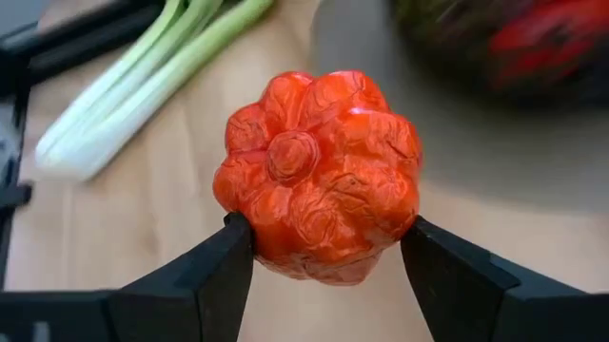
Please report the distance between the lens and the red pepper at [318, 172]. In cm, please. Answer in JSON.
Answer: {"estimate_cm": 9.9}
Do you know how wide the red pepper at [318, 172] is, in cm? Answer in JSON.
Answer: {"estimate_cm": 5.9}
